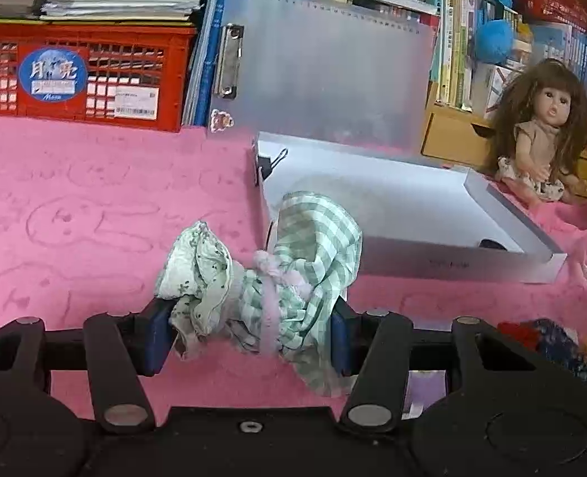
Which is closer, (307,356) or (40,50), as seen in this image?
(307,356)

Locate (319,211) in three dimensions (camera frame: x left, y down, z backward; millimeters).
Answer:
(-9, -9, -144)

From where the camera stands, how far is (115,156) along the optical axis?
414 mm

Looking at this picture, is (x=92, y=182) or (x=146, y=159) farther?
(x=146, y=159)

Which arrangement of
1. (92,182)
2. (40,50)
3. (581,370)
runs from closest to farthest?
(581,370) → (92,182) → (40,50)

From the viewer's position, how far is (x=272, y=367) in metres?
0.220

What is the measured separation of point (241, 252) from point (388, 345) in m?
0.229

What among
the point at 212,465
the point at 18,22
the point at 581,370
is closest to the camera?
the point at 212,465

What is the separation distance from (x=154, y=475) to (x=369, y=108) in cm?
59.4

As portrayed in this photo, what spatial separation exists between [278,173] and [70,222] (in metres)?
0.228

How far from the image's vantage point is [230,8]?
0.472 meters

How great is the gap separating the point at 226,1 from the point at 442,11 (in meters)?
0.372

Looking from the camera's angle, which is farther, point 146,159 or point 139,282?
point 146,159

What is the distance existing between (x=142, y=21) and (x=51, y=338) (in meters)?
0.474

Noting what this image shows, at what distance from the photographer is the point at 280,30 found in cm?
50.7

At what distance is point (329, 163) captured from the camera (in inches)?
19.53

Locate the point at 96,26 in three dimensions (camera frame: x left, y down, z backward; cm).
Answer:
(24.5, -26.4, -43.1)

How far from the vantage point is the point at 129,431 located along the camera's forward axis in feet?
0.186

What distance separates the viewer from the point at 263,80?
526 mm

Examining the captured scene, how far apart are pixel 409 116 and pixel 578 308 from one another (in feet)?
1.249

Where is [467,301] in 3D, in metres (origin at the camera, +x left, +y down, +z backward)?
(-0.140, 0.053, -0.311)

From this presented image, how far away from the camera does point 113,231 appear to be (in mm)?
293

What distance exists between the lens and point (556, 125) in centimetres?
55.9
